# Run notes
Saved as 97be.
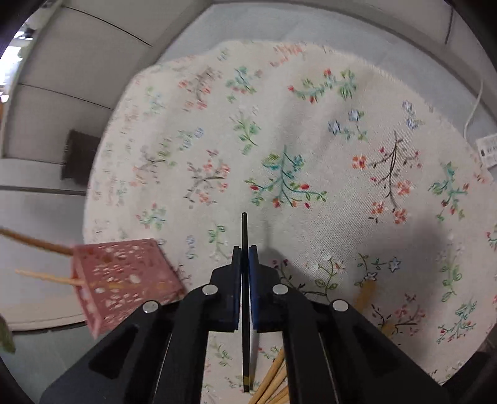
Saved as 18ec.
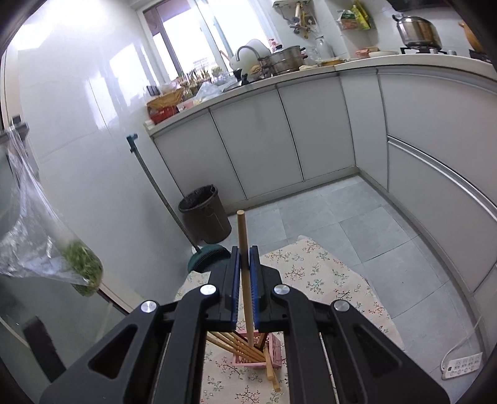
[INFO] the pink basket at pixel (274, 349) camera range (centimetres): 29
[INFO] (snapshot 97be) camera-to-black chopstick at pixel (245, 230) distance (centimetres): 13
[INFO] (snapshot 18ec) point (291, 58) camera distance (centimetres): 96
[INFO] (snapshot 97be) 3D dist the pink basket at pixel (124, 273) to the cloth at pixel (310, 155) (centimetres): 18
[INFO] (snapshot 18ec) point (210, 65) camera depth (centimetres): 137
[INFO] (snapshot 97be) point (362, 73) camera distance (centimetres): 10
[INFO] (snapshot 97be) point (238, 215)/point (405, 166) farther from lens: point (238, 215)
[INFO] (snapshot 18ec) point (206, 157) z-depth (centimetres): 114
